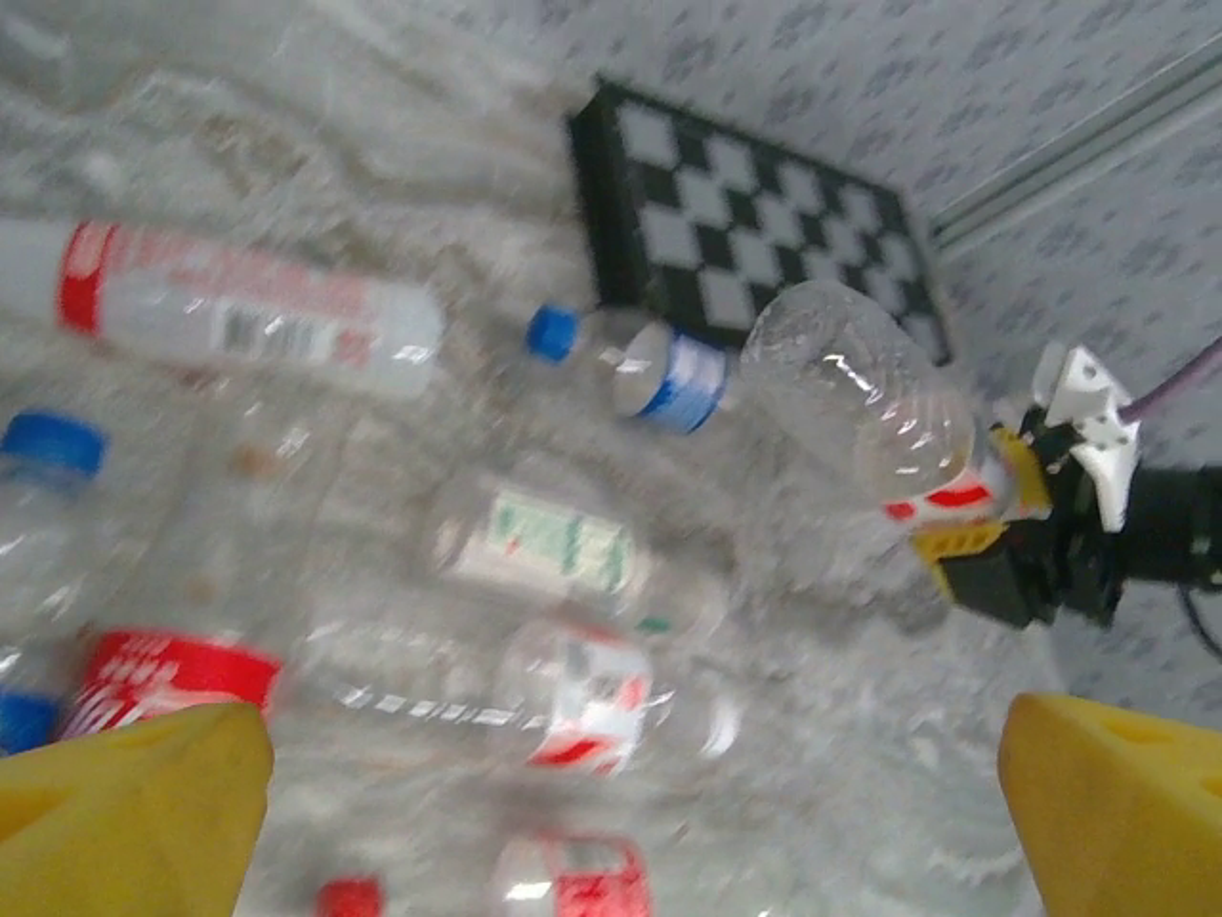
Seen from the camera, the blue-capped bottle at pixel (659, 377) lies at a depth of 43.2cm.
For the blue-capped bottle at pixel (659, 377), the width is 6.4cm.
